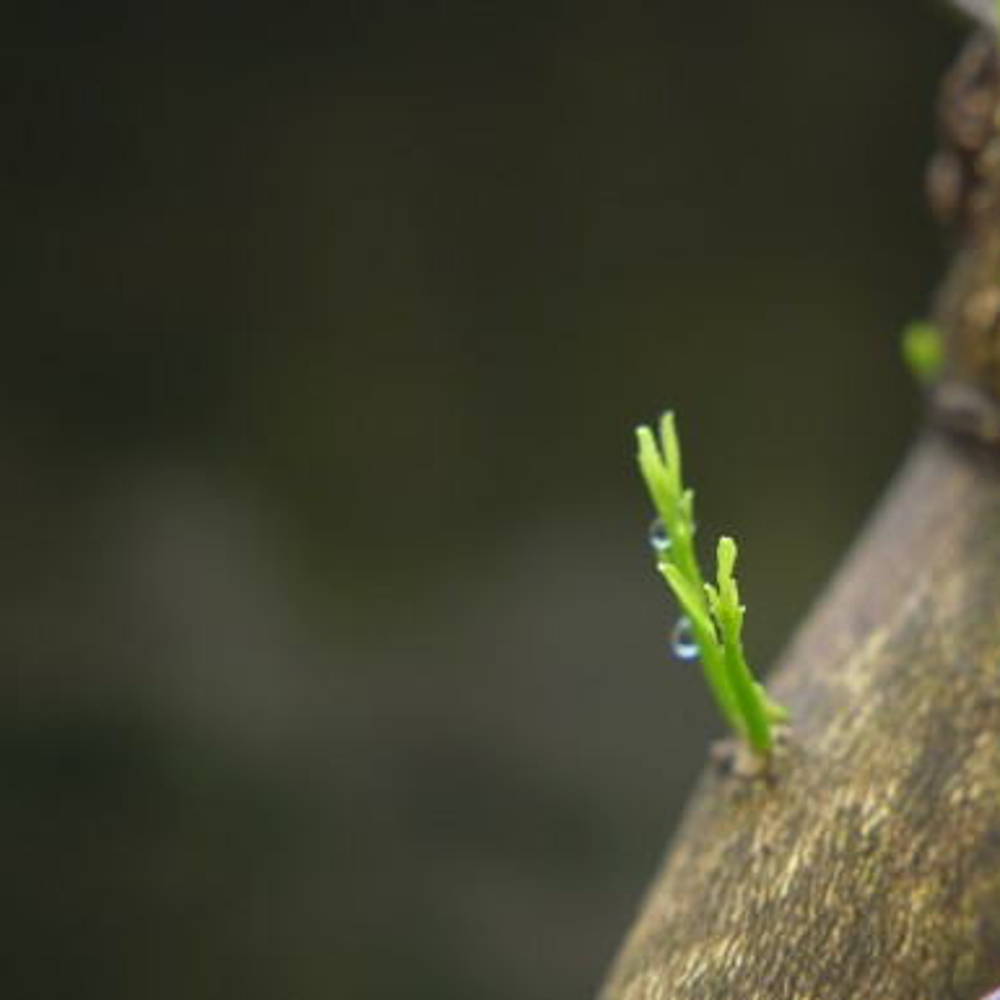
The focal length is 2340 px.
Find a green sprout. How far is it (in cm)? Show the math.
Location: (702, 598)
Endpoints: (645, 427), (762, 757)
Size in pixels = sqrt((762 - 645)**2 + (757 - 427)**2) = 350 px
Actual size ~ 2.5 cm
Depth = focal length * actual size / size in pixels = 2340 * 2.5 / 350 = 16.7 cm
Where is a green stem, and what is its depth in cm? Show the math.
Location: (736, 653)
Endpoints: (718, 541), (764, 757)
Size in pixels = sqrt((764 - 718)**2 + (757 - 541)**2) = 221 px
Actual size ~ 1.6 cm
Depth = focal length * actual size / size in pixels = 2340 * 1.6 / 221 = 16.9 cm
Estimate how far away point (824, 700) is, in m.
0.187
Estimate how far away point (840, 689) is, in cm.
18.7
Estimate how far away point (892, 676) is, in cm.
18.8
